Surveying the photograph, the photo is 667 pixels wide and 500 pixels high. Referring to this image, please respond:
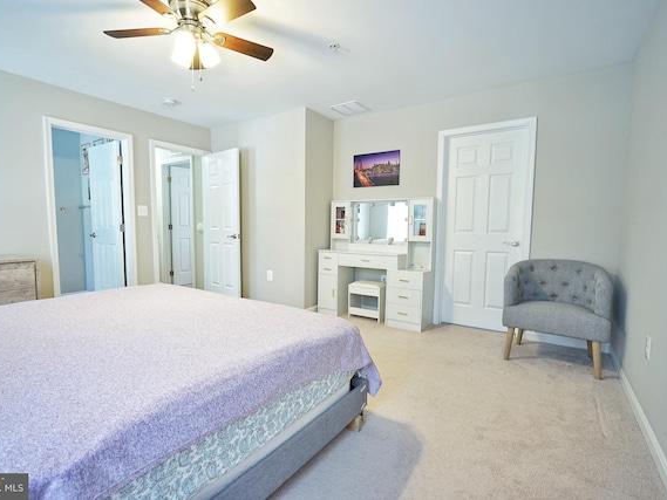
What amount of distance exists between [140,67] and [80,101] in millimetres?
1076

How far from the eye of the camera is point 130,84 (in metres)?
3.06

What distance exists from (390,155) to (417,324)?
1967 millimetres

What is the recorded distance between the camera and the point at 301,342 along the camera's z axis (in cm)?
136

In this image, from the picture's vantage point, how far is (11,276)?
257 centimetres

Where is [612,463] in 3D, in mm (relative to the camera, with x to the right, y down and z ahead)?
(1305, 1001, 1569)

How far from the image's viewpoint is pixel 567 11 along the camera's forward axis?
81.3 inches

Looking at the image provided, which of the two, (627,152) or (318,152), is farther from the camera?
(318,152)

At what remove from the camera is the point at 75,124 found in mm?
3190

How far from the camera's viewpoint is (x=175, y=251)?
17.1 ft

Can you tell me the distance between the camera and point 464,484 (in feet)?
4.65

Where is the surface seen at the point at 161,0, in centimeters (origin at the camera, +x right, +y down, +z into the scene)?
(-95, -137, 175)

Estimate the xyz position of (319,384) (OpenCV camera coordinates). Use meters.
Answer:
(-0.07, 0.60, 1.45)

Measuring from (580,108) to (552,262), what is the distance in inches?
54.2

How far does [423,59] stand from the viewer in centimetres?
262

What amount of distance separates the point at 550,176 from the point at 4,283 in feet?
15.8

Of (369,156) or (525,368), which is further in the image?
(369,156)

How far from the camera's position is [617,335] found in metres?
2.64

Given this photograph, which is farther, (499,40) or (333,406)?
(499,40)

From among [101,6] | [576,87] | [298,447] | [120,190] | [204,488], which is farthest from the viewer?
[120,190]

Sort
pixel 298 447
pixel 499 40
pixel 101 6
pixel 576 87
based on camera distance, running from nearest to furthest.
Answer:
1. pixel 298 447
2. pixel 101 6
3. pixel 499 40
4. pixel 576 87

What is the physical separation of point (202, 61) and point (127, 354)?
1844 millimetres

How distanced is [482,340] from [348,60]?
9.18ft
